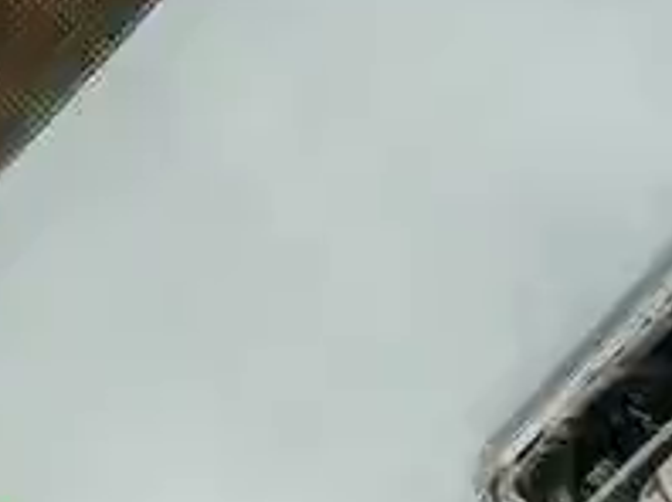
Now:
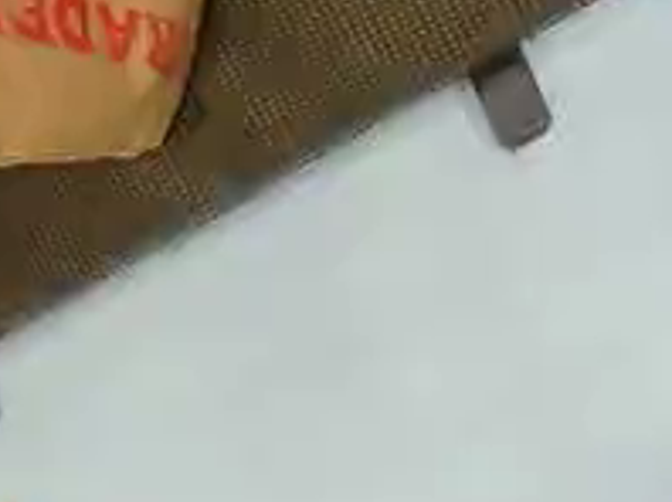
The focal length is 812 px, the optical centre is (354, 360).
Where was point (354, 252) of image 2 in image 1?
[187, 88]
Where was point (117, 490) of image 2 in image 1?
[38, 388]
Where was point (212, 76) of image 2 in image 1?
out of view
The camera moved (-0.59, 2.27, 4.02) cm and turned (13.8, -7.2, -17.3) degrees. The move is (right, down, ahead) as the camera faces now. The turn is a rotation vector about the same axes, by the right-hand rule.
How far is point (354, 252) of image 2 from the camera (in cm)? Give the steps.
In image 1: (187, 88)
Lens distortion: small
Corrected for the turn = (187, 88) rotated by (-13.8, 7.2, 17.3) degrees = (350, 273)
Shift in y = 273 − 252 = 21 px
Pixels from centre = 273 − 360 = -87 px
Depth = (focal length × move down − pixels from centre × move ahead) / shift = (812 × 2.27 − (-87) × 4.02) / 21 = (1843.24 − (-349.74)) / 21 = 2192.98 / 21 = 104.4 cm
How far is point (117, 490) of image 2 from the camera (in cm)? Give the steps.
In image 1: (38, 388)
Lens distortion: small
Corrected for the turn = (38, 388) rotated by (-13.8, 7.2, 17.3) degrees = (120, 501)
Shift in y = 501 − 490 = 11 px
Pixels from centre = 501 − 360 = 141 px
Depth = (focal length × move down − pixels from centre × move ahead) / shift = (812 × 2.27 − 141 × 4.02) / 11 = (1843.24 − 566.82) / 11 = 1276.42 / 11 = 116.0 cm
